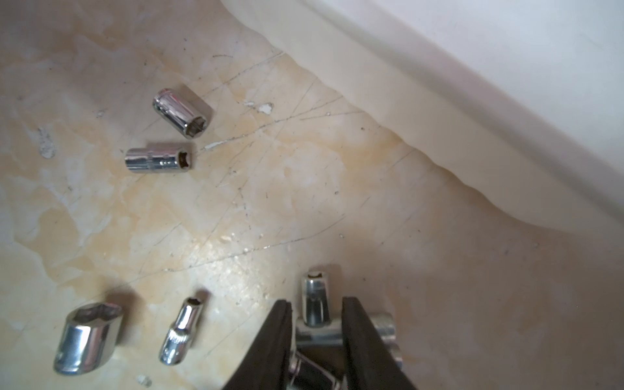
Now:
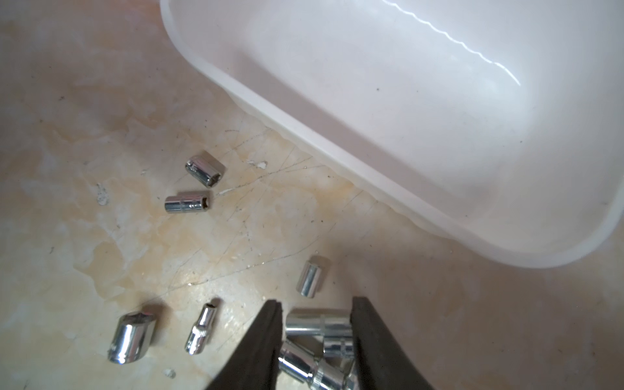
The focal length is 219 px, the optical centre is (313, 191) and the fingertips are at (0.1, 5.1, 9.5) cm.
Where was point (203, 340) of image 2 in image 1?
[184, 346]
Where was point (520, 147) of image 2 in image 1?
out of view
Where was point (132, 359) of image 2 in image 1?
[90, 367]
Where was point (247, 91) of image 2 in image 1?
out of view
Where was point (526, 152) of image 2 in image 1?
out of view
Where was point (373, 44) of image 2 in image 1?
out of view
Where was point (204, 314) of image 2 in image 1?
[185, 314]
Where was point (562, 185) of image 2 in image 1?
out of view
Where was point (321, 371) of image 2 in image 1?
out of view
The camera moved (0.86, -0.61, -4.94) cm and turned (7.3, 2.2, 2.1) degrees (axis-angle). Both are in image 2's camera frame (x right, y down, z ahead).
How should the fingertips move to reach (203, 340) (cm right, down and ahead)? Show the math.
Match in image 1: (184, 346)
Lens distortion: small
Without the rotation = (184, 346) rotated by (-7.3, -2.2, -2.1) degrees = (164, 403)
Disparity in y = 403 - 340 = 63 px
Pixels from centre = 403 - 191 = 212 px
Depth = (focal length · move down - pixels from centre · move ahead) / disparity = (219 · (-0.61) - 212 · (-4.94)) / 63 = (-133.59 - (-1047.28)) / 63 = 913.69 / 63 = 14.5 cm
Right of the camera ≈ -7.4 cm
Down from the camera ≈ 9.2 cm
From the fingertips = (right, down, depth) - fingertips = (-7.4, 9.2, 14.5) - (0.1, 5.1, 9.5) = (-7.5, 4.1, 5.0) cm
If I closed now, would that point be between the fingertips? no
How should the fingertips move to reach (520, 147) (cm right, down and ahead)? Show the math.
Match in image 1: out of view, so can't triangulate
Depth by eye ≈ 15.8 cm
Right of the camera ≈ 14.9 cm
Down from the camera ≈ -3.0 cm
From the fingertips = (right, down, depth) - fingertips = (14.9, -3.0, 15.8) - (0.1, 5.1, 9.5) = (14.8, -8.1, 6.3) cm
If I closed now, would that point be between the fingertips? no
